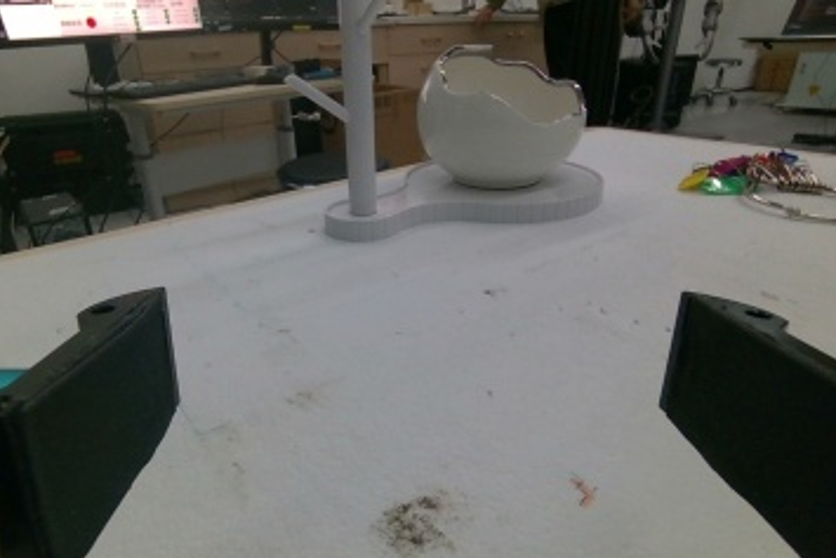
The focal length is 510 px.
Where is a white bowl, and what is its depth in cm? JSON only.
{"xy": [500, 116], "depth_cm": 37.1}
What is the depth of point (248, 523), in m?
0.160
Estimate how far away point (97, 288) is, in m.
0.318
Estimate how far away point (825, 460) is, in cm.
6.5
